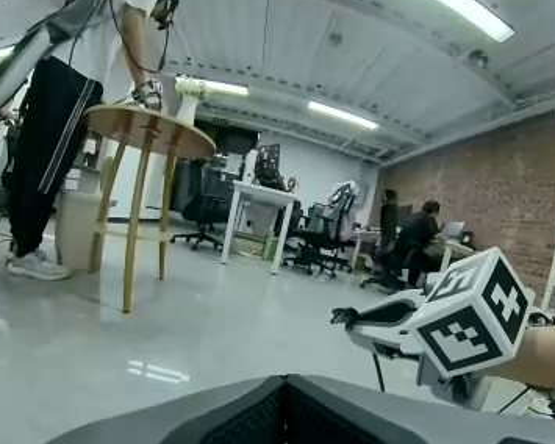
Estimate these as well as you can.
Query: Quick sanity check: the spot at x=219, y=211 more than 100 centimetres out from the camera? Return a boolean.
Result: True
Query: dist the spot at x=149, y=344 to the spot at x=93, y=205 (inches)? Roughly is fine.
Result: 32
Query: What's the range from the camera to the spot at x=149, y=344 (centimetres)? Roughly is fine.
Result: 60
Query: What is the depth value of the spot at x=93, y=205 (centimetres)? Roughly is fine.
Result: 101
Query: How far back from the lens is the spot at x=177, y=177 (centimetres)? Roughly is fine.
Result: 475
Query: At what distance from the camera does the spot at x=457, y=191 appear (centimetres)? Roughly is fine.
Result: 309
